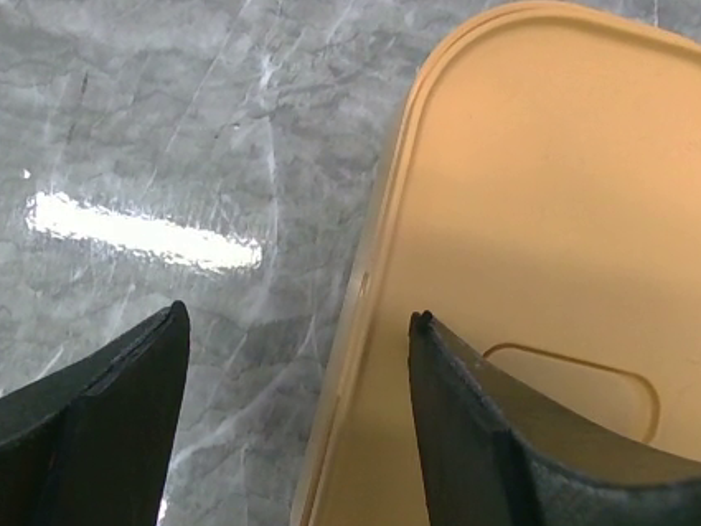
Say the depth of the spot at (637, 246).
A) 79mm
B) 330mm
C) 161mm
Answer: C
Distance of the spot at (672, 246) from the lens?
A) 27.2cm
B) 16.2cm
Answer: B
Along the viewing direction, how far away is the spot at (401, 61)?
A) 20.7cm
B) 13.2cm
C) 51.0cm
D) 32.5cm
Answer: A
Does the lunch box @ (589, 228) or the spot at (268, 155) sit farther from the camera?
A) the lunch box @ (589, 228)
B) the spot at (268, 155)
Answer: B
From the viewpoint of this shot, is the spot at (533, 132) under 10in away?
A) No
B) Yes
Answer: B
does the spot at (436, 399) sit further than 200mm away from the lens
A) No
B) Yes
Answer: A
